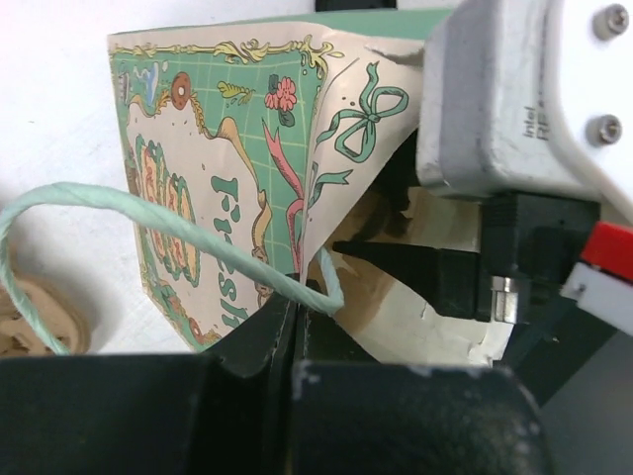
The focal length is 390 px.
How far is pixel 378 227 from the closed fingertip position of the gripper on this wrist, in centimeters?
10.3

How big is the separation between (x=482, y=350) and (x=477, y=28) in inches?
7.65

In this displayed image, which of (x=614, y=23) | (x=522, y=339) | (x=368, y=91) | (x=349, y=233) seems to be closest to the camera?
(x=614, y=23)

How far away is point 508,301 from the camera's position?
12.3cm

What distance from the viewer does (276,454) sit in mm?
68

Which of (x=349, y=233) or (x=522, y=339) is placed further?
(x=522, y=339)

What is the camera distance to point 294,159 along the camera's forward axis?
0.132 meters

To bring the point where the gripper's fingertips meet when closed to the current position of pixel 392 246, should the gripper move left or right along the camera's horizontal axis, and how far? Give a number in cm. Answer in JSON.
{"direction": "right", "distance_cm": 4.2}

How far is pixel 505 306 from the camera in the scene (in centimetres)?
12.4

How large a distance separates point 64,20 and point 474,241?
1.539ft

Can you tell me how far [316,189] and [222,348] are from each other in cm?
5.6

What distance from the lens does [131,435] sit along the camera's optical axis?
0.029 metres

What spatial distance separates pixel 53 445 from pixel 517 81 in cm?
8.3

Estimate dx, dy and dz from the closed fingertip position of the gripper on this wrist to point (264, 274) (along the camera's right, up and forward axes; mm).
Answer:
(-10, 7, -34)

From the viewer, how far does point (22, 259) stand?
41.8 centimetres

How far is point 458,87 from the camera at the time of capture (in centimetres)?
8.0

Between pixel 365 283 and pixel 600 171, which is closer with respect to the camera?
pixel 600 171

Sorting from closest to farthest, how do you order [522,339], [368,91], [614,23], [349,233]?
[614,23] → [368,91] → [349,233] → [522,339]

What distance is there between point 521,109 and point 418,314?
0.183m

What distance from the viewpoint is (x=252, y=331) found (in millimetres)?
91

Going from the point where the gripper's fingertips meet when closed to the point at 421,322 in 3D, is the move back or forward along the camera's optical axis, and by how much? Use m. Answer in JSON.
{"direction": "forward", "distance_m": 0.088}

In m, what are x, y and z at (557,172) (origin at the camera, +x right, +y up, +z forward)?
(0.047, 0.013, 0.074)

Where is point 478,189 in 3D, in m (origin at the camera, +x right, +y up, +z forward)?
(0.034, 0.011, 0.081)

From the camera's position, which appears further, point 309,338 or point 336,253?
point 336,253

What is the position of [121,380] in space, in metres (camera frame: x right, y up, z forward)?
(-0.016, -0.012, 0.032)

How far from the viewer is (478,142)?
0.074m
